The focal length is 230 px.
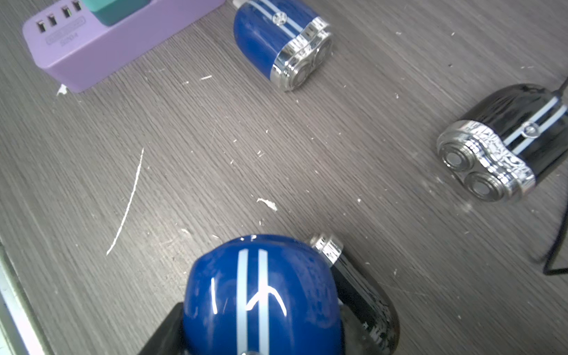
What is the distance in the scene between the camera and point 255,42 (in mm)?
167

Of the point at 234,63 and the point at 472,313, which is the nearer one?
the point at 472,313

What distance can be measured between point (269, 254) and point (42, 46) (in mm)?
231

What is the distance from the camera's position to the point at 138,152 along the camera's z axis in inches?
7.13

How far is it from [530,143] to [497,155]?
0.057 ft

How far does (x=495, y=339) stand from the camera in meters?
0.148

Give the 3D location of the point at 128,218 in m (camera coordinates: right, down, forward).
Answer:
(-0.118, 0.029, 0.170)

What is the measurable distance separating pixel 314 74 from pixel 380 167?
87 millimetres

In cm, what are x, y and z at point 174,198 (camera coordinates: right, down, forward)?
(-8.3, 1.5, 17.2)

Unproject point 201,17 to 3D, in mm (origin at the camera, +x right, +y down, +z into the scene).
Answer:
(-74, -132, 207)

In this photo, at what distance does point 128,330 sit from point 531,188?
26.4cm

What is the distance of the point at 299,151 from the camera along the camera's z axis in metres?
0.178

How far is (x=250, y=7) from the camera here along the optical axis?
0.170 meters

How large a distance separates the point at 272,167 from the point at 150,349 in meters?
0.124

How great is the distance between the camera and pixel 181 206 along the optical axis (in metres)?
0.171

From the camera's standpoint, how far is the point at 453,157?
0.157m

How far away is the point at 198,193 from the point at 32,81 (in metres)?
0.186

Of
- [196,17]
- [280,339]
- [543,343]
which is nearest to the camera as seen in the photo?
[280,339]

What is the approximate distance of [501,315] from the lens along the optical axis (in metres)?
0.151

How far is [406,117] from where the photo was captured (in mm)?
182

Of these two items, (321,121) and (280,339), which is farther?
(321,121)

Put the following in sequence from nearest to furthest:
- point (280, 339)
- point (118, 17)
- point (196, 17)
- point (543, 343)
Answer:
point (280, 339) < point (543, 343) < point (118, 17) < point (196, 17)

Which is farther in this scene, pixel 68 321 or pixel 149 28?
pixel 149 28
